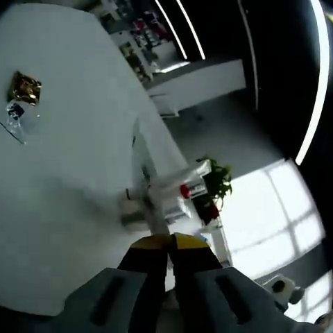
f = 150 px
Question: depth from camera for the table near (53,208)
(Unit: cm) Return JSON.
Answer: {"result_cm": 13.7}

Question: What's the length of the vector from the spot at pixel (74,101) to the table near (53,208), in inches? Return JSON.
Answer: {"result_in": 8.5}

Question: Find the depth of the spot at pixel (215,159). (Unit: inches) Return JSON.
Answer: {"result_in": 104.0}

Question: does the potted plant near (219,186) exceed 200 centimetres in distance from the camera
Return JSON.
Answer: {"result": false}

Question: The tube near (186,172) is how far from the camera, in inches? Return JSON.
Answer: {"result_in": 9.1}

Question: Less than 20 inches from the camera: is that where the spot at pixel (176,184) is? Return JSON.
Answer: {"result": true}

